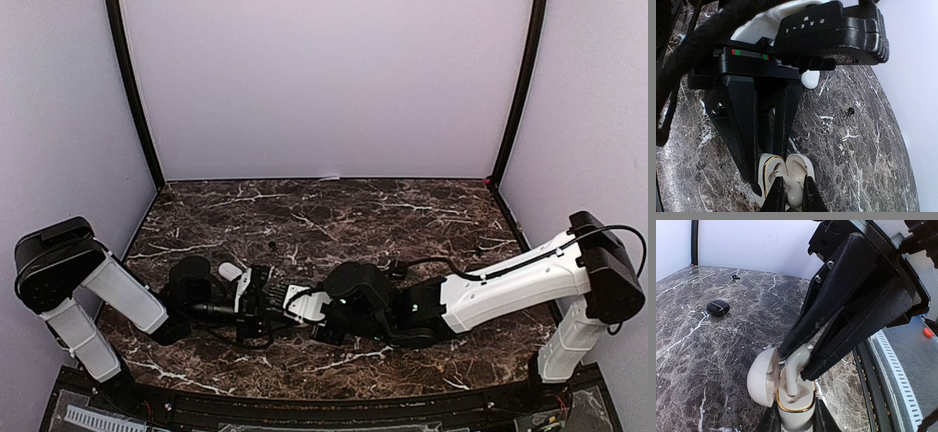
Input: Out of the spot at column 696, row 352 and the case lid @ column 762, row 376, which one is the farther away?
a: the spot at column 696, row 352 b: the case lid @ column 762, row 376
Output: a
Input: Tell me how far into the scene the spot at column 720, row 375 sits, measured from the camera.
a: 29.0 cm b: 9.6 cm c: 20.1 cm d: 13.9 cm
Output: c
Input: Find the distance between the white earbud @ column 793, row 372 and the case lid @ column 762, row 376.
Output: 1.6 cm
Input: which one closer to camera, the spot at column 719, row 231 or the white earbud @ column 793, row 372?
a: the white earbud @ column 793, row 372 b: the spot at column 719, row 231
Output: a
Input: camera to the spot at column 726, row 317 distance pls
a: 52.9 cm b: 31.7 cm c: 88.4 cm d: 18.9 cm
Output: b
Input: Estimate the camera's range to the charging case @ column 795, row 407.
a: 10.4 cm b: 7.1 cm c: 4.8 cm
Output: b
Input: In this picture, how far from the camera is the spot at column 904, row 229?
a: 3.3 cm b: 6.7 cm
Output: b
